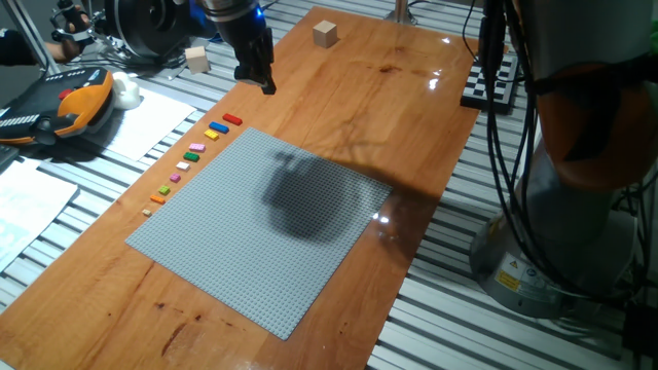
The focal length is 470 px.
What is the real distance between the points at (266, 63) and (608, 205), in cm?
54.8
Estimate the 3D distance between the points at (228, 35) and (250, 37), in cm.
3.2
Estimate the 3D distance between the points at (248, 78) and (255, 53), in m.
0.044
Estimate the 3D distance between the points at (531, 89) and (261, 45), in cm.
43.2
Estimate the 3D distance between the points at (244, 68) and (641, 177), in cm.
55.1
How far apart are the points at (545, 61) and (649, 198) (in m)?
0.188
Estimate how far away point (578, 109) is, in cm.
48.0
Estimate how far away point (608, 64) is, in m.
0.455
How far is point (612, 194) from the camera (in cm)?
50.4
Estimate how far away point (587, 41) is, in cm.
45.5
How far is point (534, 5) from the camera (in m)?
0.473
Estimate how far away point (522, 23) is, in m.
0.505
